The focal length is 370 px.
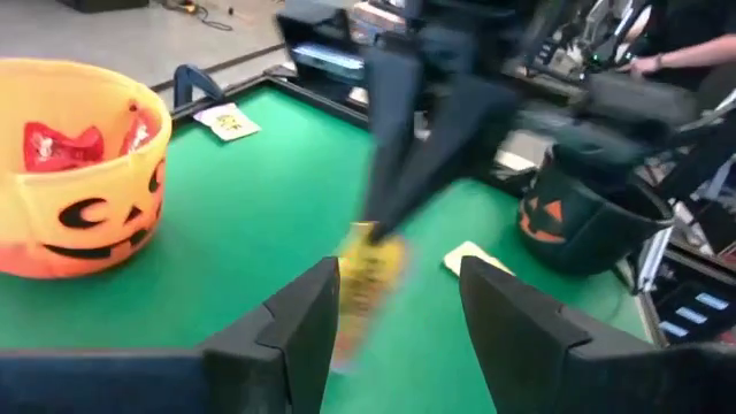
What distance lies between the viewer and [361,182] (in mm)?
572

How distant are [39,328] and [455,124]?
35.3cm

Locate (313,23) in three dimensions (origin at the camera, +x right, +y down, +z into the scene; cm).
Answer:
(-2.8, -9.1, 18.0)

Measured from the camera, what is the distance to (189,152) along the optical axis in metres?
0.509

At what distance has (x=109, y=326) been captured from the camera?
309mm

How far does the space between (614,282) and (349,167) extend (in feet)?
1.448

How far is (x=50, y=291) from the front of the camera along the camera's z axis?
0.316m

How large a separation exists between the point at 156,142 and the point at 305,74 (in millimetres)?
153

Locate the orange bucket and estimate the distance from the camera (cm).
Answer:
[69, 173], 24.2 cm

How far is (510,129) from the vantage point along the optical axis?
0.525 feet

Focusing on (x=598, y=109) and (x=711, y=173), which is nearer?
(x=598, y=109)

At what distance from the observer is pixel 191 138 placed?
533mm

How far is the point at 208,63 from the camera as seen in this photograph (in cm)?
275.7

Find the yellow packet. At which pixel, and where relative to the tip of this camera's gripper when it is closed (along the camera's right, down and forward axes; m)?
(368,276), offset (-0.011, 0.009, 0.047)

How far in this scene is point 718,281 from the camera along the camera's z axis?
2.026 ft

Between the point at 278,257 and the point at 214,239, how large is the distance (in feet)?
0.238

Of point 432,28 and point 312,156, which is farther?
point 312,156

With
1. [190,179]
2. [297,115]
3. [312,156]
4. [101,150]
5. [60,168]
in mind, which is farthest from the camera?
[297,115]

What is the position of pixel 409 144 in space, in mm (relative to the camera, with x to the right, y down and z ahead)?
(17, -29, 163)

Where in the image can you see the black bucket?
(581, 219)
